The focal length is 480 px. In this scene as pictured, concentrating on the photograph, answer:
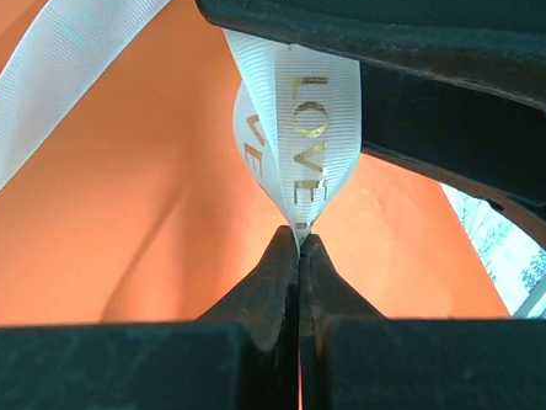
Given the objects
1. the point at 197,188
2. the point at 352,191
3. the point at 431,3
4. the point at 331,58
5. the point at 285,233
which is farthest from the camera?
the point at 352,191

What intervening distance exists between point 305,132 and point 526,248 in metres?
0.24

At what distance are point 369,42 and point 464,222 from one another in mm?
221

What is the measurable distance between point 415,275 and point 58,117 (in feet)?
0.57

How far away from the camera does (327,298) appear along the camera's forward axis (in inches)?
3.63

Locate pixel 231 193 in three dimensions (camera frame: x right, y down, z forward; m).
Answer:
(-0.015, -0.004, 0.180)

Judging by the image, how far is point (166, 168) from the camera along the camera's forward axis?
166 millimetres

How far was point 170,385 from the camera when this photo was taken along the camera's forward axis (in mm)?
32

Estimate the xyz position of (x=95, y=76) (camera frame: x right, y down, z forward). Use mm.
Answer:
(-55, -40, 151)

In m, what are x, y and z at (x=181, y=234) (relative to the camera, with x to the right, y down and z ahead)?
(-0.033, 0.011, 0.178)

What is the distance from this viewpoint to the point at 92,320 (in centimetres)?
17.6

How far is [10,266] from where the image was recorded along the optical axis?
0.16m

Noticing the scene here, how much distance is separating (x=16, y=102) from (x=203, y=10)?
0.262 feet

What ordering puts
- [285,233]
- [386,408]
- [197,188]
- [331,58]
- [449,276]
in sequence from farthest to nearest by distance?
[449,276]
[197,188]
[285,233]
[331,58]
[386,408]

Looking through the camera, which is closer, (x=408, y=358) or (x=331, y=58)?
(x=408, y=358)

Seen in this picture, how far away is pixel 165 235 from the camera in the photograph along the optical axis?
176mm

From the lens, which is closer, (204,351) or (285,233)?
(204,351)

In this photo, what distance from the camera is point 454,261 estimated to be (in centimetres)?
25.2

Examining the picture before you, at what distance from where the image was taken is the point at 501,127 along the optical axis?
0.418 ft

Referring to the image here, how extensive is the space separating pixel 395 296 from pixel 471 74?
6.78 inches

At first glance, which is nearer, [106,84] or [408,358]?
[408,358]

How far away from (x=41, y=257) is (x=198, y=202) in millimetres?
54

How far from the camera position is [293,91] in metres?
0.12
